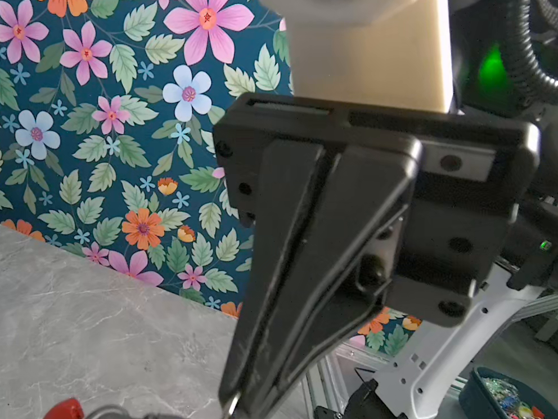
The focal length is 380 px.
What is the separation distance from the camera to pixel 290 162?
0.13m

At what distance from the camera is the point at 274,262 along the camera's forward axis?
0.374 feet

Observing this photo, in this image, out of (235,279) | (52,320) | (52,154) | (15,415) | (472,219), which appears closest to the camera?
(472,219)

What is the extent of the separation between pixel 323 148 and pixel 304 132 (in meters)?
0.01

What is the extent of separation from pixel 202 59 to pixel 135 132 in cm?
17.2

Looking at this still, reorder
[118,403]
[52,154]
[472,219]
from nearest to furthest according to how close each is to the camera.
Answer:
[472,219], [118,403], [52,154]

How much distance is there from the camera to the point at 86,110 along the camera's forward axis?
2.097 feet

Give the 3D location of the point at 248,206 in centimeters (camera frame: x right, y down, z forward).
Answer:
(-1.5, -0.1, 17.1)

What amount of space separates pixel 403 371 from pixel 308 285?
414 millimetres

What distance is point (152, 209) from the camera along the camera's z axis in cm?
72.1

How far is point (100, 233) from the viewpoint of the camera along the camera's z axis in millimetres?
725

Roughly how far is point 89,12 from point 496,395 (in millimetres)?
990

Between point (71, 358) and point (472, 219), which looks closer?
point (472, 219)

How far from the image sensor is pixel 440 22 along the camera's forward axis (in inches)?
4.64

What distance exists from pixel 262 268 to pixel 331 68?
0.231ft

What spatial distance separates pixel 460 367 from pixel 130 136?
58.7cm

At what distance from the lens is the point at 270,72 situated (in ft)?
2.16

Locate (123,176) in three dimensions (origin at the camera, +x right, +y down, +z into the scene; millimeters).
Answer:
(-303, -60, 691)

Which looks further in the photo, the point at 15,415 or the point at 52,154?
the point at 52,154

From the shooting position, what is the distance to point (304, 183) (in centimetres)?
12.5

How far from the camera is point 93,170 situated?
679 millimetres

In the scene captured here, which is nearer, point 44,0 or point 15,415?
point 15,415

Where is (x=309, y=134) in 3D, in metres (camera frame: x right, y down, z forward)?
(0.009, -0.024, 0.135)
